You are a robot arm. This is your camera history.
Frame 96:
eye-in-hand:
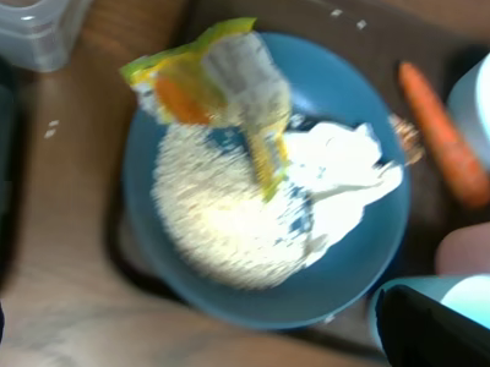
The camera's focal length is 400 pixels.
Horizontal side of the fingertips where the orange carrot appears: right
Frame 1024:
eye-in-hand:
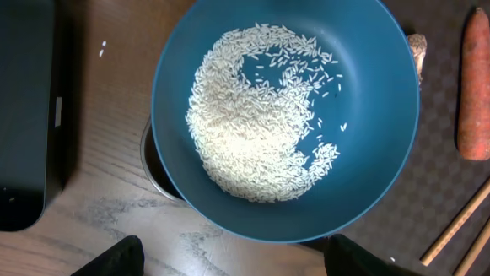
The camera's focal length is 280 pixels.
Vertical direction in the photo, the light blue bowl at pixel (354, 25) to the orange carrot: down.
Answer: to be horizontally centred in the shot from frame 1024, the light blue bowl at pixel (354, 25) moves left.
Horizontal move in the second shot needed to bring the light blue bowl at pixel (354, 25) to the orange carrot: right.
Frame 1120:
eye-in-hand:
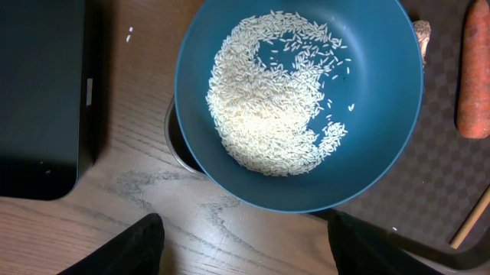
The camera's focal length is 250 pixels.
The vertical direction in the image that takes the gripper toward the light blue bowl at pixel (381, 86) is up.
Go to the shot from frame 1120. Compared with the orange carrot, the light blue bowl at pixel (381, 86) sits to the left in the photo.
